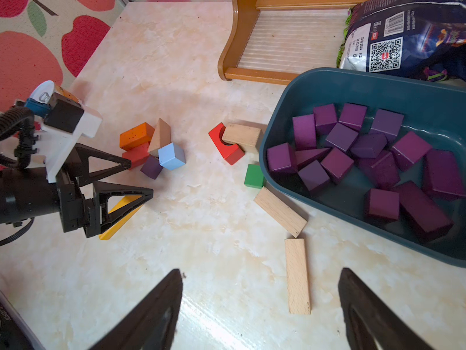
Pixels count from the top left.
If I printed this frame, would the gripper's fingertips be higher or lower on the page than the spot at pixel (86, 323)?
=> higher
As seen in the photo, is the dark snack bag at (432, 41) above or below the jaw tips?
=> above
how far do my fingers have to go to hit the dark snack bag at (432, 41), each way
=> 183 mm to the right, 107 mm up, 180 mm forward
